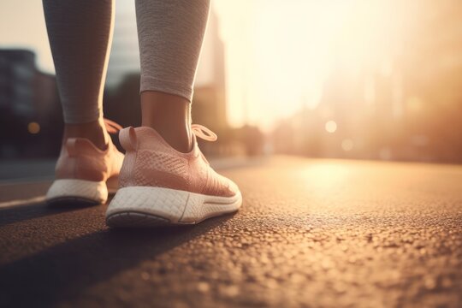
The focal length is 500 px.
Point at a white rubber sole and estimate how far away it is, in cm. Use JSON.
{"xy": [166, 207], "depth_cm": 63.0}
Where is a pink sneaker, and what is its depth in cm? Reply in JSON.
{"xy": [168, 183], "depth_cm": 66.7}
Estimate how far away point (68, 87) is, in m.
0.895
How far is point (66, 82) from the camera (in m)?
0.893
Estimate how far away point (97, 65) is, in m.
0.909
